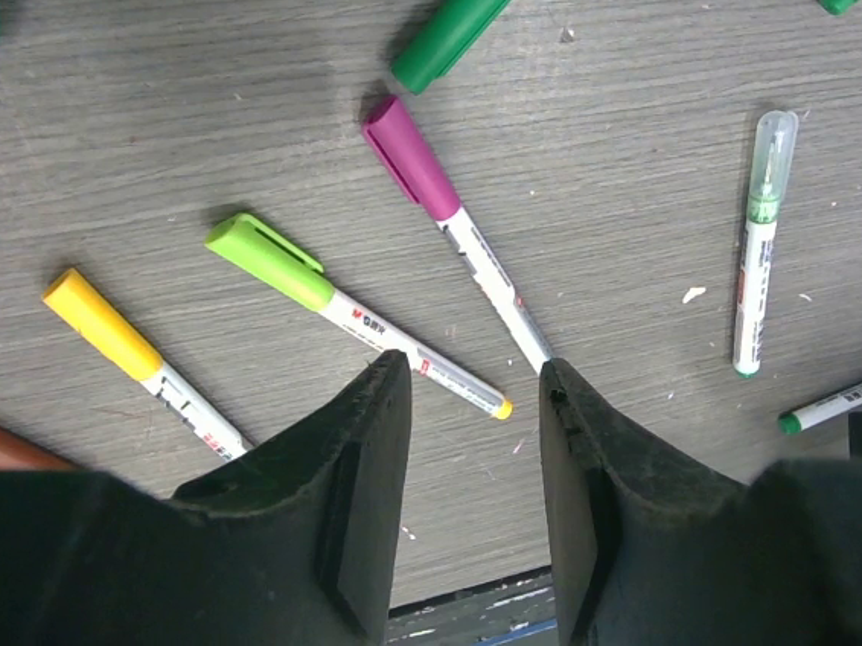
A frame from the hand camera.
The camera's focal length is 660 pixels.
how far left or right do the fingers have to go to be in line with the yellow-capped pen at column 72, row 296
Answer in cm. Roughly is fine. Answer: 11 cm to the left, approximately.
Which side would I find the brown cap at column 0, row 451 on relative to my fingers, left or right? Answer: Left!
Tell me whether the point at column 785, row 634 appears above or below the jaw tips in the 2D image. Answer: The point at column 785, row 634 appears below the jaw tips in the 2D image.
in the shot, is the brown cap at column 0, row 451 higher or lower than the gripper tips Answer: The brown cap at column 0, row 451 is lower in the shot.
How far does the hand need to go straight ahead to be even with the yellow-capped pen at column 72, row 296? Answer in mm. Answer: Approx. 35 mm.
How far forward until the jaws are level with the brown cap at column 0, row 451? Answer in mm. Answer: 13 mm along the approach axis.
